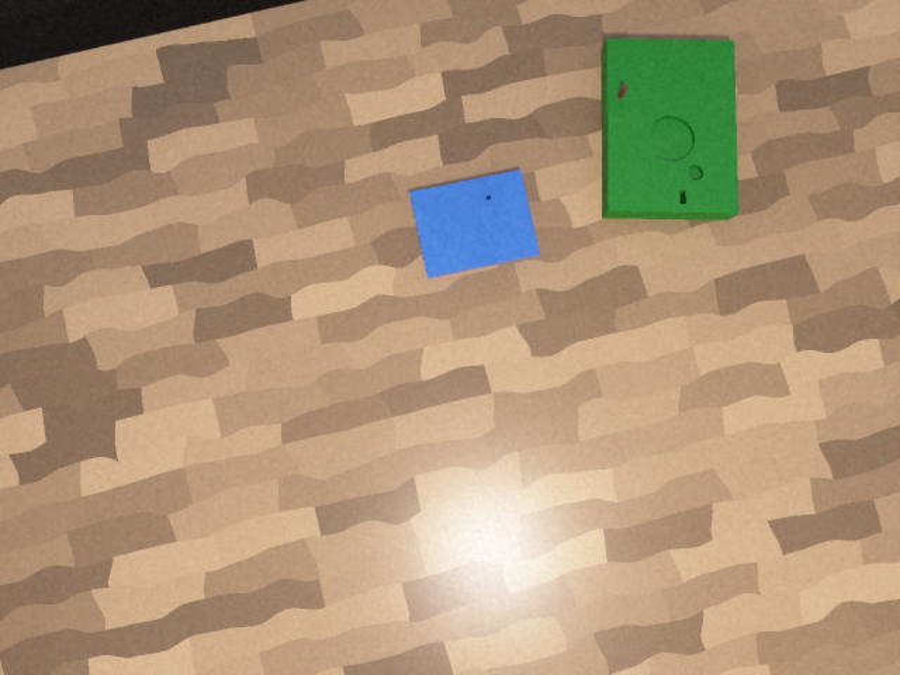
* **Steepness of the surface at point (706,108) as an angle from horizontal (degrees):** 0
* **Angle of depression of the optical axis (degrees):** 84
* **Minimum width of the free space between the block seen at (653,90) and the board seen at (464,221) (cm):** 5.7
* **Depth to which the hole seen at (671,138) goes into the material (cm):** 0.5
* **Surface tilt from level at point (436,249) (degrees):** 0
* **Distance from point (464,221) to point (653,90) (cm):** 18.3
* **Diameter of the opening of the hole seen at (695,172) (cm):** 1.2
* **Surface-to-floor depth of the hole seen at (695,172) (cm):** 0.6
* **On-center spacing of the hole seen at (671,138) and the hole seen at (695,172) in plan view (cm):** 3.3
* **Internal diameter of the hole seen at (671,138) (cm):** 3.7
